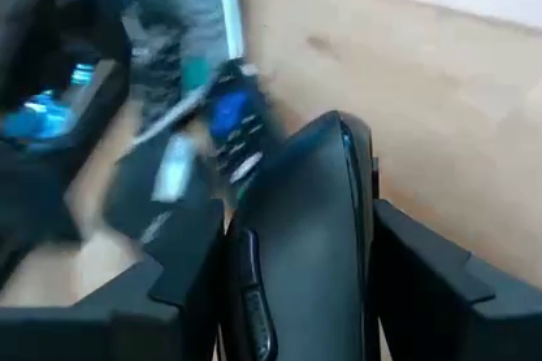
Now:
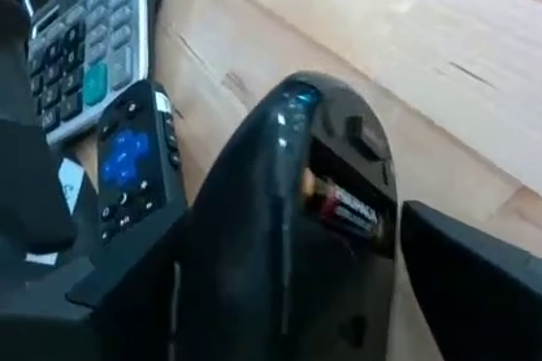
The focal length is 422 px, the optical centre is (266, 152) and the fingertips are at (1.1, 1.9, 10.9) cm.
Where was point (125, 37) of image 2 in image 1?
[218, 32]
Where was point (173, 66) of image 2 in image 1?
[260, 45]
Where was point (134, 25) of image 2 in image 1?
[224, 19]
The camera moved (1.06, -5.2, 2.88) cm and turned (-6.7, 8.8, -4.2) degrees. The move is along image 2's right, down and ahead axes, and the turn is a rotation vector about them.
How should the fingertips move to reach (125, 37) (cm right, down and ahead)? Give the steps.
In image 1: (218, 32)
Lens distortion: small
Without the rotation = (218, 32) rotated by (6.7, -8.8, 4.2) degrees = (159, -34)
Shift in y = -34 - 37 = -71 px
Pixels from centre = -34 - 152 = -186 px
Depth = (focal length * move down - pixels from centre * move ahead) / shift = (422 * (-5.2) - (-186) * 2.88) / (-71) = (-2194.4 - (-535.68)) / (-71) = -1658.72 / (-71) = 23.4 cm
Right of the camera = (x - centre x) * depth / focal length = (125 - 266) * 23.4 / 422 = -7.8 cm
Down from the camera = (y - centre y) * depth / focal length = (37 - 152) * 23.4 / 422 = -6.4 cm
Offset = (right, down, depth) - fingertips = (-7.8, -6.4, 23.4) - (1.1, 1.9, 10.9) = (-8.9, -8.3, 12.5) cm
Would closing now pinch that exact spot? no
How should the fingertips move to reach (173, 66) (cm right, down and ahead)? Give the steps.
In image 1: (260, 45)
Lens distortion: small
Without the rotation = (260, 45) rotated by (6.7, -8.8, 4.2) degrees = (203, -14)
Shift in y = -14 - 66 = -80 px
Pixels from centre = -14 - 152 = -166 px
Depth = (focal length * move down - pixels from centre * move ahead) / shift = (422 * (-5.2) - (-166) * 2.88) / (-80) = (-2194.4 - (-478.08)) / (-80) = -1716.32 / (-80) = 21.5 cm
Right of the camera = (x - centre x) * depth / focal length = (173 - 266) * 21.5 / 422 = -4.7 cm
Down from the camera = (y - centre y) * depth / focal length = (66 - 152) * 21.5 / 422 = -4.4 cm
Offset = (right, down, depth) - fingertips = (-4.7, -4.4, 21.5) - (1.1, 1.9, 10.9) = (-5.8, -6.3, 10.6) cm
Would closing now pinch that exact spot? no
